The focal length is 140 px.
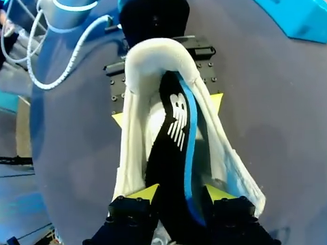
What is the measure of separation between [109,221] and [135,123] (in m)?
0.073

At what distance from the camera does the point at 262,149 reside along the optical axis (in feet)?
0.545

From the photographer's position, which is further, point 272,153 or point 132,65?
point 272,153

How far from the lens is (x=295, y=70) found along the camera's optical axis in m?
0.182

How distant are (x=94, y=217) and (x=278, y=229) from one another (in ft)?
1.023

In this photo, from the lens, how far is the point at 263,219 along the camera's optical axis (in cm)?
14.2

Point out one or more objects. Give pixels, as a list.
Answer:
- black insole [175,129]

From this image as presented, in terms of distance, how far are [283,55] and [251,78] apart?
0.124 m

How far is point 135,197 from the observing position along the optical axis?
0.283 feet

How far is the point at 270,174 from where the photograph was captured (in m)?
0.157

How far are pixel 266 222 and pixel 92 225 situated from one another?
0.284 meters

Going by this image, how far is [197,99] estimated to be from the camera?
0.329 feet

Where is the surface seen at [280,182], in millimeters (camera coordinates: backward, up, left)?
(-151, -90, -177)

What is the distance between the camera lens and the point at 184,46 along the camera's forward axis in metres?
0.147

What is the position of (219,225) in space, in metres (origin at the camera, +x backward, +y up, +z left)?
(-0.059, -0.057, -0.029)

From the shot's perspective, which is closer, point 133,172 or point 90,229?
point 133,172

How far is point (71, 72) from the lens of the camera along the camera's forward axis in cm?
23.0

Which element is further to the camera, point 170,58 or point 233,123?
point 233,123
